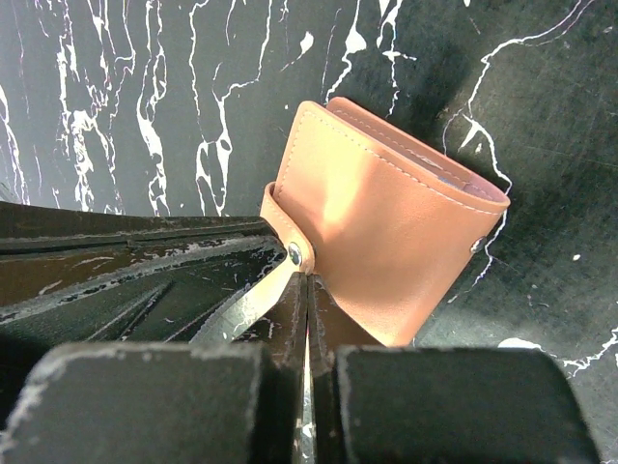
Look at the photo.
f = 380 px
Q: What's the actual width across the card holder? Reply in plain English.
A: Probably around 0.076 m.
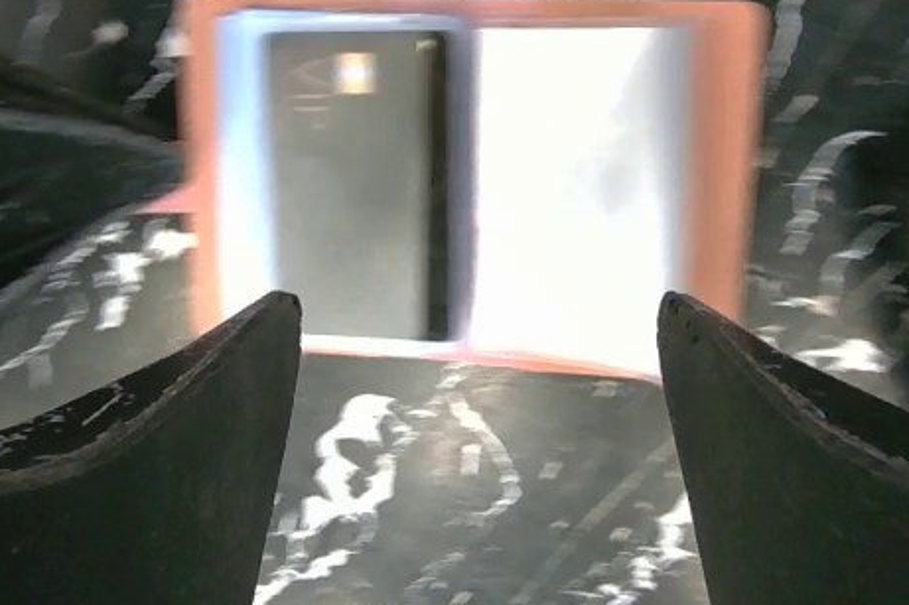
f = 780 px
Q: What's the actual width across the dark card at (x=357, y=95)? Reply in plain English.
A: Probably around 0.048 m.
